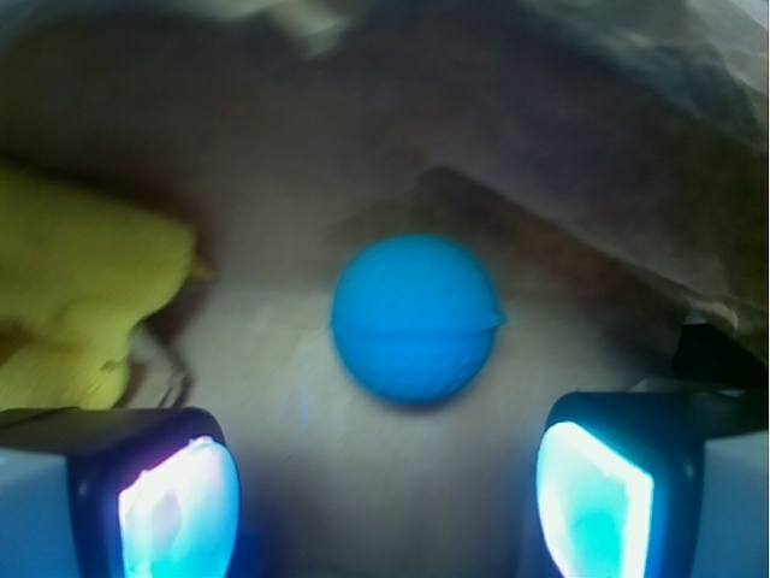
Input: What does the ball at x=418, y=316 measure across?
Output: 38 millimetres.
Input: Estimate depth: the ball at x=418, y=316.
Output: 81 millimetres.
